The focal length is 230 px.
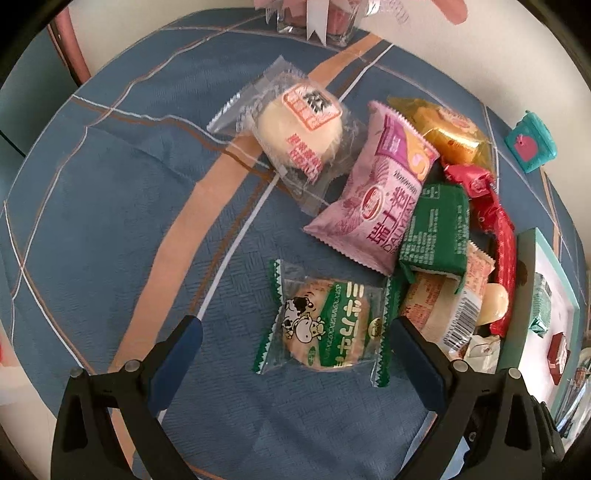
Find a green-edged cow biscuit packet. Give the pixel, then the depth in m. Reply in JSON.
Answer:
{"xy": [329, 325], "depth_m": 0.112}

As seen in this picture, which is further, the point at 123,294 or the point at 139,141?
the point at 139,141

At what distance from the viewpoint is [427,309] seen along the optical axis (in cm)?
11.3

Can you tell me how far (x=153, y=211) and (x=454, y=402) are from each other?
0.186 m

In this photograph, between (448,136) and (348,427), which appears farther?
(448,136)

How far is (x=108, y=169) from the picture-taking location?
136mm

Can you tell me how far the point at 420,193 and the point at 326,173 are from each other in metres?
0.065

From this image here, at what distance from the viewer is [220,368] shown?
116 millimetres

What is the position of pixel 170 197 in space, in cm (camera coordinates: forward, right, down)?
(13.6, -8.5, -3.8)

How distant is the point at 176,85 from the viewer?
167 mm

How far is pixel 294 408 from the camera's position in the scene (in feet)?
0.374

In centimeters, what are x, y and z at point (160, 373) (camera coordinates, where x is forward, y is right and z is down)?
(6.0, -4.7, 4.2)

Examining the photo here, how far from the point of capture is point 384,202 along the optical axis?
0.112 m

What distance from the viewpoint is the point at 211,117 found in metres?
0.156

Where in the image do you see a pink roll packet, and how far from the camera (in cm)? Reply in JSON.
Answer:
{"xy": [373, 192], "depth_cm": 11.0}

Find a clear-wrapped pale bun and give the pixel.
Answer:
(296, 129)

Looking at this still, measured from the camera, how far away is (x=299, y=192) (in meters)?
0.136

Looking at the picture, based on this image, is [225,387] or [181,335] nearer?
[181,335]

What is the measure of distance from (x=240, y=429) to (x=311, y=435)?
0.045 meters

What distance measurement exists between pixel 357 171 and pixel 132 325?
16.8cm
